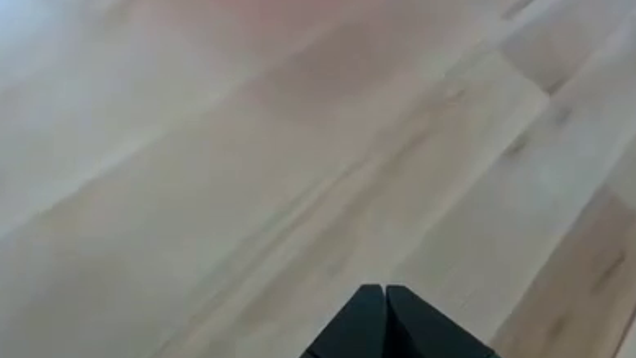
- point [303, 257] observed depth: 181 millimeters
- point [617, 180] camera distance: 244 millimeters
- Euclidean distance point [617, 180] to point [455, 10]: 114 millimeters
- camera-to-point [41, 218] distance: 164 millimeters
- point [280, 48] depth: 223 millimeters
